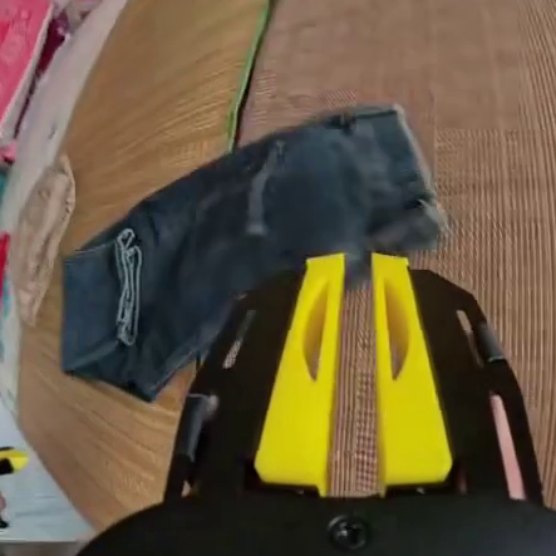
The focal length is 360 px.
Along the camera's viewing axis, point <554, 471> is 221 millimeters out.
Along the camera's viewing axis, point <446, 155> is 331 millimeters out.
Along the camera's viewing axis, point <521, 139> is 280 millimeters out.
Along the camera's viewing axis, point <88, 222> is 864 millimeters out.
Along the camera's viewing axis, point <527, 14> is 286 millimeters out.
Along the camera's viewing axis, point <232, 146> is 539 millimeters out.
